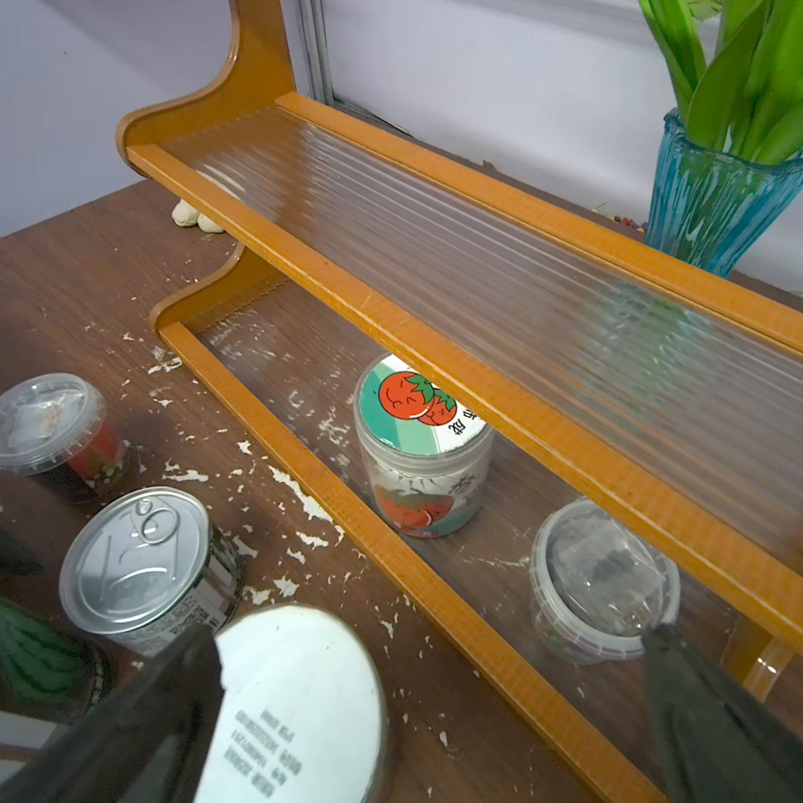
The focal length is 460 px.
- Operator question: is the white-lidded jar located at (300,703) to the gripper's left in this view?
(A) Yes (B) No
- A
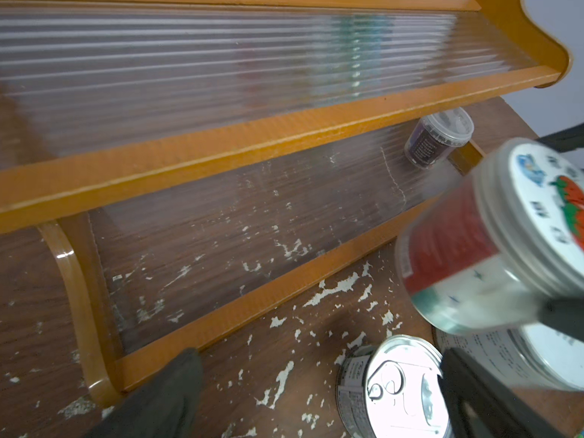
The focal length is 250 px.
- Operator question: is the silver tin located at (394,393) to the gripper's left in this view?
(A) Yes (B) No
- B
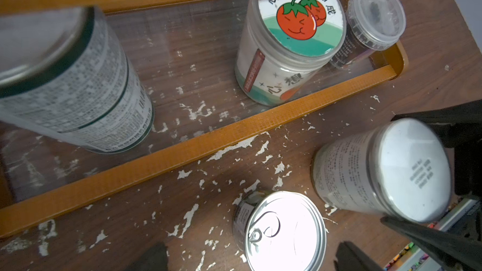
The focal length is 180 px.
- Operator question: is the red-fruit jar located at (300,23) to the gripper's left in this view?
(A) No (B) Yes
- A
